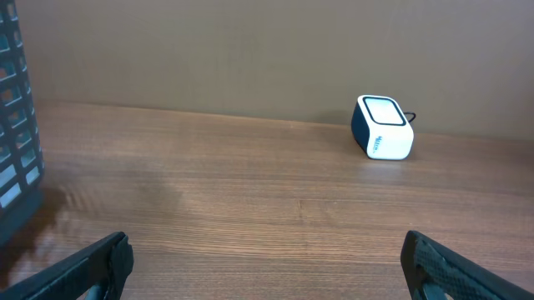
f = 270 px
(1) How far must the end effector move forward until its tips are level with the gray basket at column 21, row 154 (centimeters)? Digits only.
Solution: 17.6
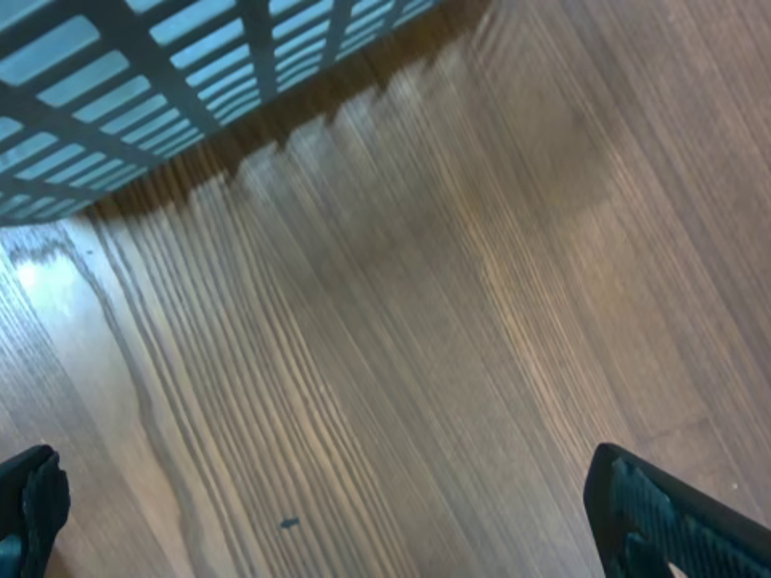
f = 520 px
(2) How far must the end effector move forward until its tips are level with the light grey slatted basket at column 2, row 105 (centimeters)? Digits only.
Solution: 7.4
